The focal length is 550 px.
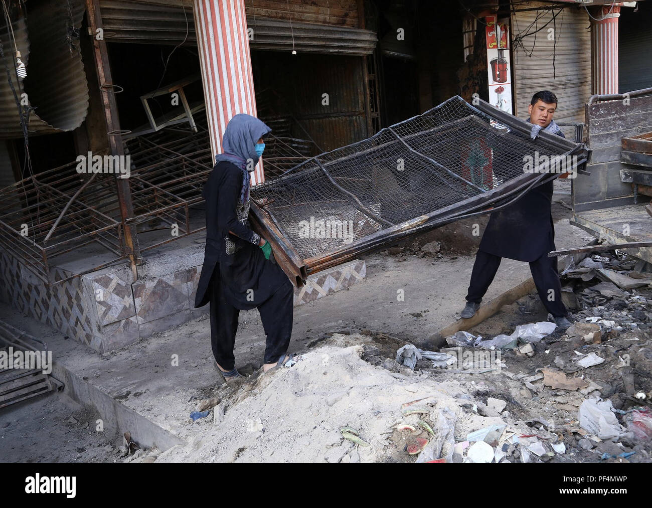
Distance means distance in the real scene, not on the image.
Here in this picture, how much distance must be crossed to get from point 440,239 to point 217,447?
4.42 meters

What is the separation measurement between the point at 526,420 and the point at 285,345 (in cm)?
164

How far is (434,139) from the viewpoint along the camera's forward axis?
4.51 metres

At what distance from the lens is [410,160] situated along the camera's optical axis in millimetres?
4340

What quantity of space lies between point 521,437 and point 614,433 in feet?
1.57

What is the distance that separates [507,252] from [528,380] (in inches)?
47.8

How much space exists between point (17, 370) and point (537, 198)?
15.5 ft

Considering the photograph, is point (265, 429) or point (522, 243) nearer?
point (265, 429)

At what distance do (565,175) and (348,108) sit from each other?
4.16 metres

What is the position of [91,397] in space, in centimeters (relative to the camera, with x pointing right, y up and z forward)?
(-181, -111, 425)

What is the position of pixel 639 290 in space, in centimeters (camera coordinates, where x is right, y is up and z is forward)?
(273, -31, 479)

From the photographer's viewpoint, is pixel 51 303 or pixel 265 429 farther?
pixel 51 303

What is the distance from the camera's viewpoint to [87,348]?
4.83 meters

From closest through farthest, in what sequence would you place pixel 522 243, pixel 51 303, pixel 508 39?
pixel 522 243 < pixel 51 303 < pixel 508 39

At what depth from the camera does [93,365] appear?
450 centimetres

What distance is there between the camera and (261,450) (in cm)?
293

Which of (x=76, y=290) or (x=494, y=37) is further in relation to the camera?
(x=494, y=37)

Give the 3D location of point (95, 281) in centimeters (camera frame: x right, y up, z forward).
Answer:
(-191, -22, 454)

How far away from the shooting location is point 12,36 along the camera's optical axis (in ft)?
14.4

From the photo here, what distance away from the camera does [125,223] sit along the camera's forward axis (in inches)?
181

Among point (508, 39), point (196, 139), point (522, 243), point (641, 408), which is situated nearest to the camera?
point (641, 408)

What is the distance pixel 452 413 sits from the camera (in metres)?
2.83

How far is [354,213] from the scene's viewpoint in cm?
390
